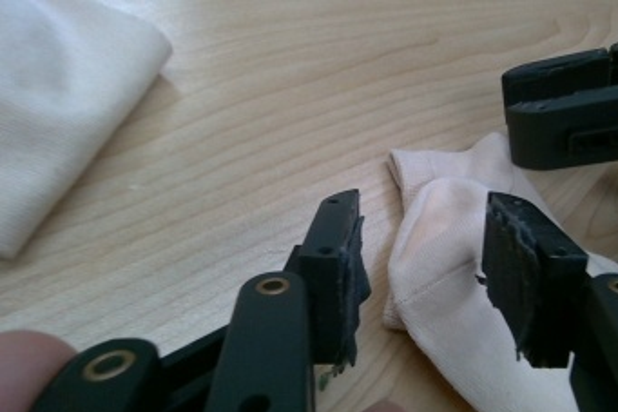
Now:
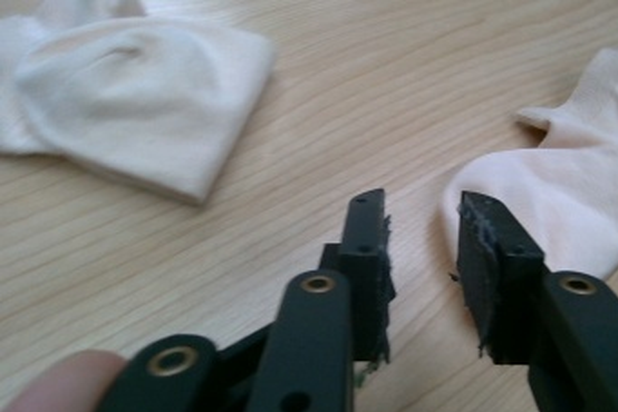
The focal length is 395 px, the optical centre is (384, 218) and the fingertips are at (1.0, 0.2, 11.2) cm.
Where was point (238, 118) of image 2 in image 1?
[92, 135]
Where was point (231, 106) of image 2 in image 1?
[81, 117]
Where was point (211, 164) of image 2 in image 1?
[35, 200]
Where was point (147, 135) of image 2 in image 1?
out of view
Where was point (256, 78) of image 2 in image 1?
[131, 80]
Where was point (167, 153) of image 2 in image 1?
out of view
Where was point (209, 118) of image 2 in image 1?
[39, 133]
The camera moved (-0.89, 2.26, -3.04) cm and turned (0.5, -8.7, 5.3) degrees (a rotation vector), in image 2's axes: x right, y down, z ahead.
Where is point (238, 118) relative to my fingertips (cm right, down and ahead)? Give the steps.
Match in image 1: (92, 135)
Lens distortion: small
With the camera's turn undone = (92, 135) rotated by (-0.5, 8.7, -5.3) degrees = (171, 168)
Disparity in x = 171 - 238 = -67 px
Pixels from centre = 171 - 384 = -213 px
Depth = (focal length * move right - pixels from centre * move ahead) / disparity = (395 * (-0.89) - (-213) * (-3.04)) / (-67) = (-351.55 - 647.52) / (-67) = -999.07 / (-67) = 14.9 cm
Right of the camera = (x - centre x) * depth / focal length = (238 - 384) * 14.9 / 395 = -5.5 cm
Down from the camera = (y - centre y) * depth / focal length = (118 - 218) * 14.9 / 395 = -3.8 cm
Offset = (right, down, depth) - fingertips = (-5.5, -3.8, 14.9) - (1.0, 0.2, 11.2) = (-6.5, -4.0, 3.7) cm
Between the fingers? no
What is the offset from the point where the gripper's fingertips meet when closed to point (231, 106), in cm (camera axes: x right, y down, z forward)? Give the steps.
Match in image 1: (81, 117)
Lens distortion: small
With the camera's turn undone = (81, 117) rotated by (-0.5, 8.7, -5.3) degrees = (161, 153)
Disparity in x = 161 - 231 = -70 px
Pixels from centre = 161 - 384 = -223 px
Depth = (focal length * move right - pixels from centre * move ahead) / disparity = (395 * (-0.89) - (-223) * (-3.04)) / (-70) = (-351.55 - 677.92) / (-70) = -1029.47 / (-70) = 14.7 cm
Right of the camera = (x - centre x) * depth / focal length = (231 - 384) * 14.7 / 395 = -5.7 cm
Down from the camera = (y - centre y) * depth / focal length = (106 - 218) * 14.7 / 395 = -4.2 cm
Offset = (right, down, depth) - fingertips = (-5.7, -4.2, 14.7) - (1.0, 0.2, 11.2) = (-6.7, -4.4, 3.5) cm
Between the fingers? no
